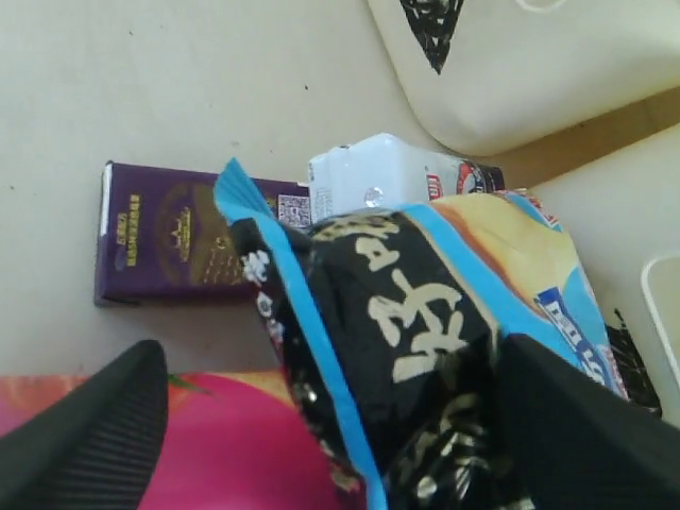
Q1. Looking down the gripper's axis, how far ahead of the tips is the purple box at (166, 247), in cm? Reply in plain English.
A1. To be level with the purple box at (166, 247), the gripper must still advance 7.5 centimeters.

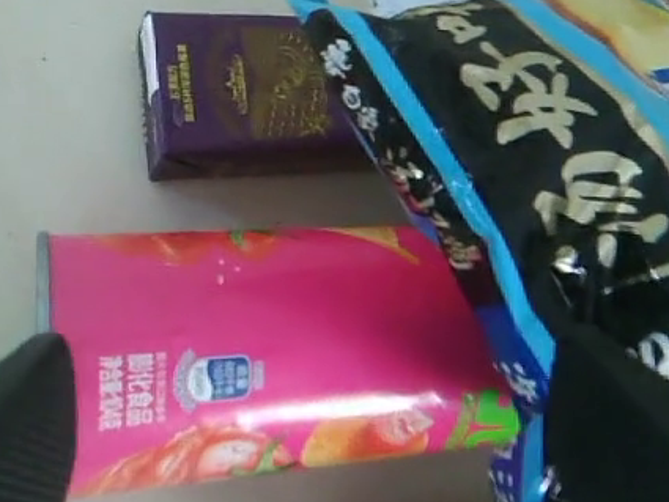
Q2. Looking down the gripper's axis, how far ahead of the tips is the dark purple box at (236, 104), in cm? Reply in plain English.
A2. To be level with the dark purple box at (236, 104), the gripper must still advance 13.8 centimeters.

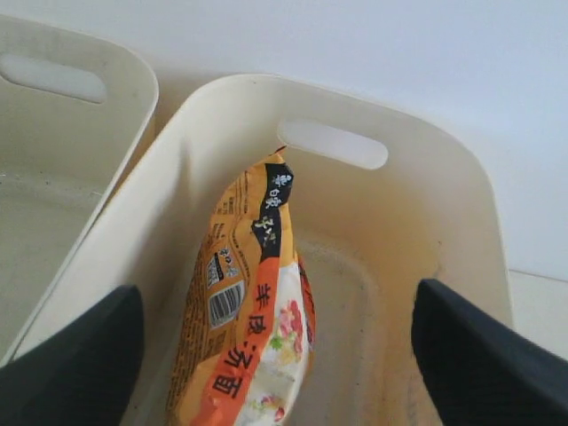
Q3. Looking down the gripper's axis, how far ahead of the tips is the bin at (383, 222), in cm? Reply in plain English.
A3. To be level with the bin at (383, 222), the gripper must still advance 20.1 centimeters.

